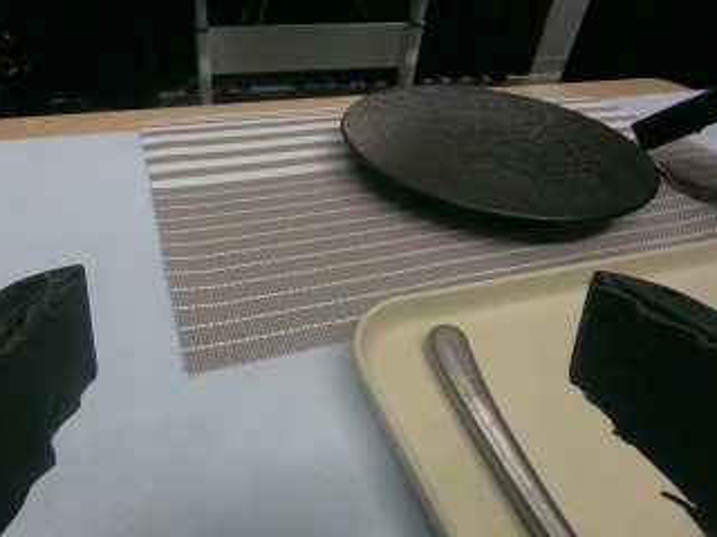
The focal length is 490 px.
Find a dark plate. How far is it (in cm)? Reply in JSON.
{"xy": [511, 157], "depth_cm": 34.9}
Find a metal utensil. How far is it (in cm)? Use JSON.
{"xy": [453, 359], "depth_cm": 19.9}
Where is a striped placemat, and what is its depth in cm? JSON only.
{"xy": [299, 240], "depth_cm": 27.2}
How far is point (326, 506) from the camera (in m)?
0.16
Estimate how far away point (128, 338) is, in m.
0.21
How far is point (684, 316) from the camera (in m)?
0.07
